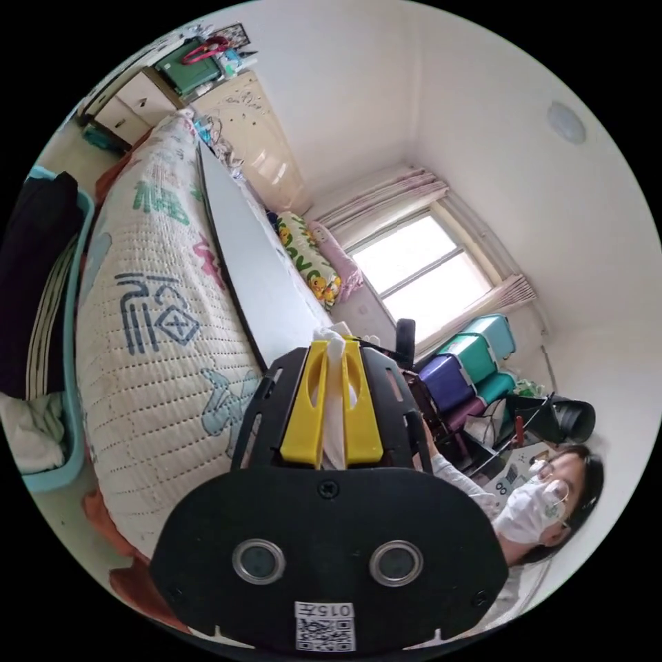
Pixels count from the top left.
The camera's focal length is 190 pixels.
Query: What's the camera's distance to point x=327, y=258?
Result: Roughly 218cm.
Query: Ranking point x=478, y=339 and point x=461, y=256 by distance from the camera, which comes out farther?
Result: Point x=461, y=256.
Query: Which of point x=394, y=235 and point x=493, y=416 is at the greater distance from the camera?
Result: Point x=394, y=235.
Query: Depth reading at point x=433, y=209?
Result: Roughly 289cm.
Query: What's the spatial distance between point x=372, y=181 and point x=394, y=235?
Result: Roughly 107cm.
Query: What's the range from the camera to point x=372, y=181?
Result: Roughly 268cm.
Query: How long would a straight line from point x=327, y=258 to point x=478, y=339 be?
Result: Roughly 189cm.
